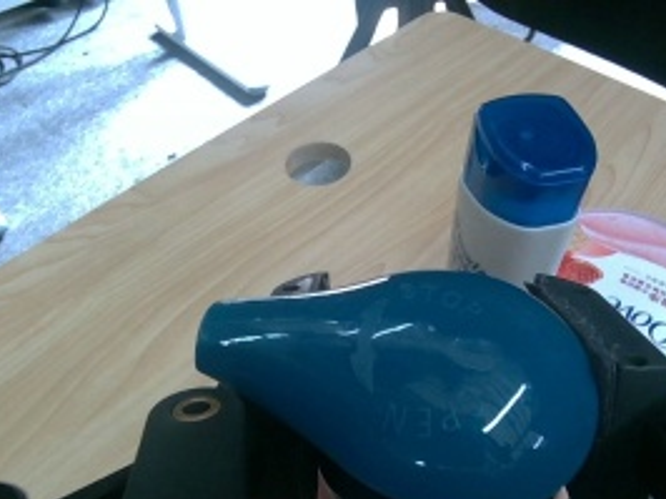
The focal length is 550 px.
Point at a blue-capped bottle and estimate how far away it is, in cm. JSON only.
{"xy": [534, 156], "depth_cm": 15.8}
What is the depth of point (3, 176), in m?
1.319
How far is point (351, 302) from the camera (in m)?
0.080
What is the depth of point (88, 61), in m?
1.613
